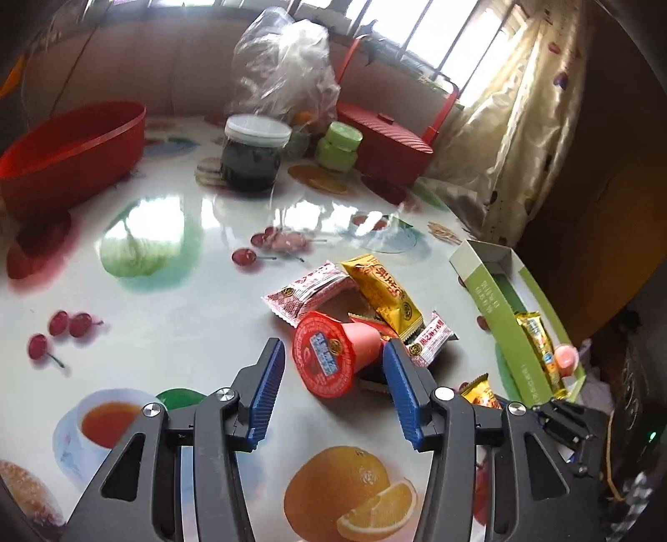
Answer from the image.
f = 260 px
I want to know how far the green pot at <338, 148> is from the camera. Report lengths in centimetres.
30.8
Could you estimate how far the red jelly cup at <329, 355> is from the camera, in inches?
4.8
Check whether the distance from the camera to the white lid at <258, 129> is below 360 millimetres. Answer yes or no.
Yes.
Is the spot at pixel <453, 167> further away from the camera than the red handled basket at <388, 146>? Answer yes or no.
Yes.
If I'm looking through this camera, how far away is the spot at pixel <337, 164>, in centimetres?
32.5
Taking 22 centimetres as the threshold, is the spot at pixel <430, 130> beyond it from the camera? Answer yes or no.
Yes.
